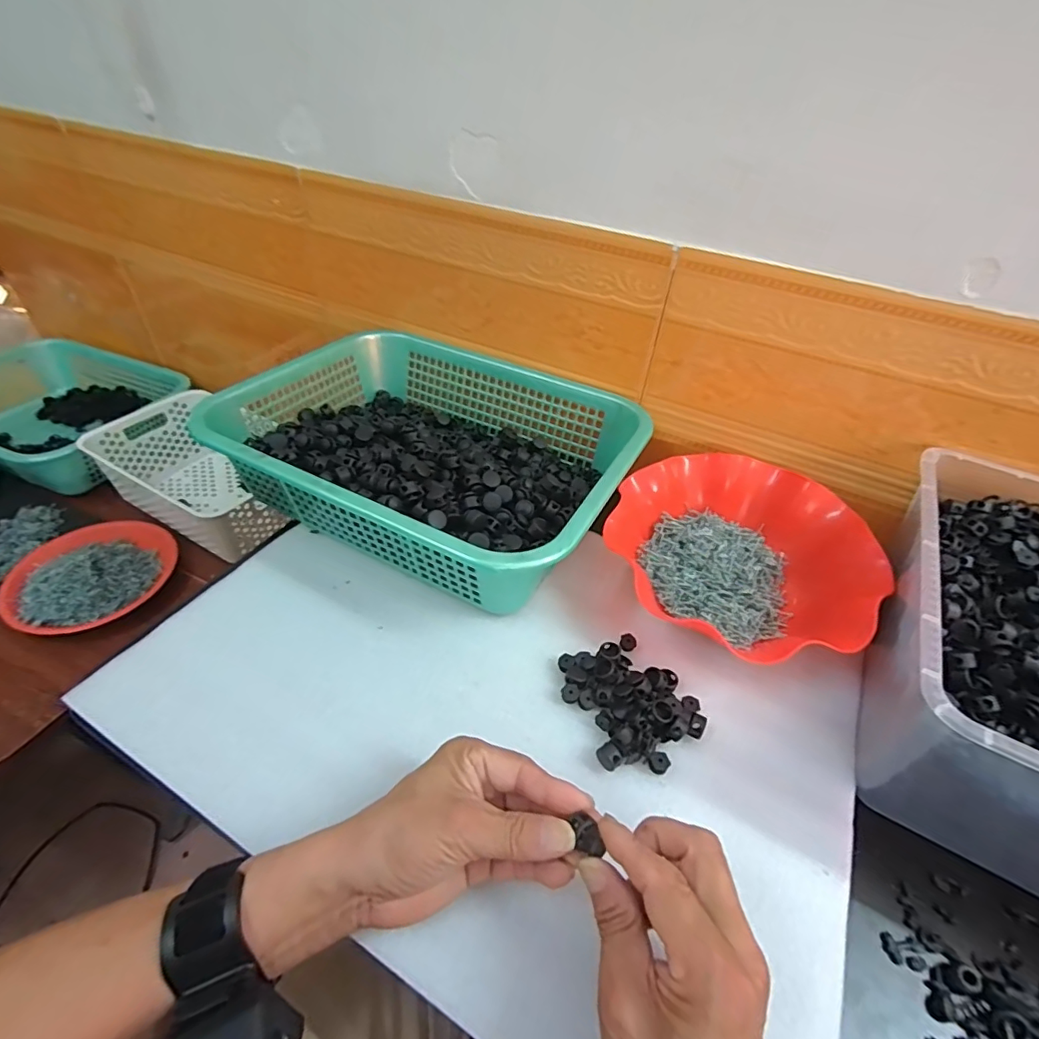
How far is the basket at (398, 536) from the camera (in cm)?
54.3
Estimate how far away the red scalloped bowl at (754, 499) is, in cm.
47.8
